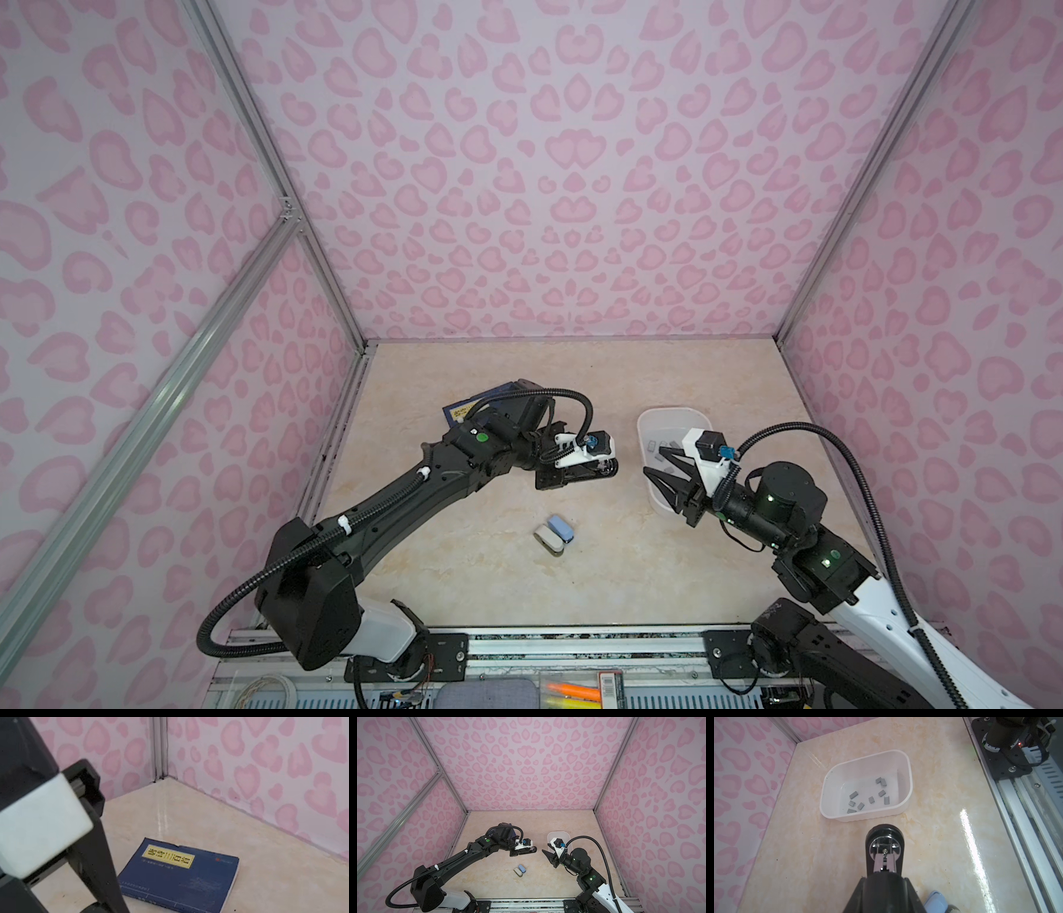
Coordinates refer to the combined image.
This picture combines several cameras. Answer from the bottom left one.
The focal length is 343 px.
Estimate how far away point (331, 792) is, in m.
0.630
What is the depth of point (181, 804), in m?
0.796
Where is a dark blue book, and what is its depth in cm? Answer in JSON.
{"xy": [179, 885], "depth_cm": 55.6}
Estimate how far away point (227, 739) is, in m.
0.772
